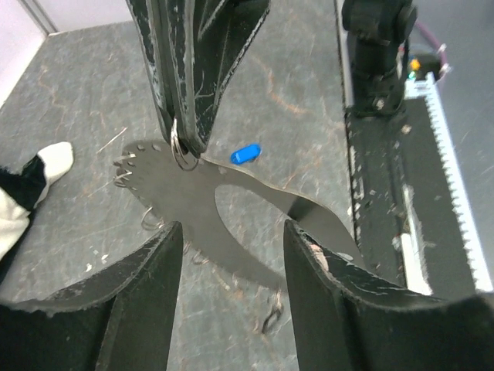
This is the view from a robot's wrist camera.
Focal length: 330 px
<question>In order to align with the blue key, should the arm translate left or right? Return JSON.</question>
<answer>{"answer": "right"}</answer>
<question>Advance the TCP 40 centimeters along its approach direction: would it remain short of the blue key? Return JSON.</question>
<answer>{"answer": false}</answer>
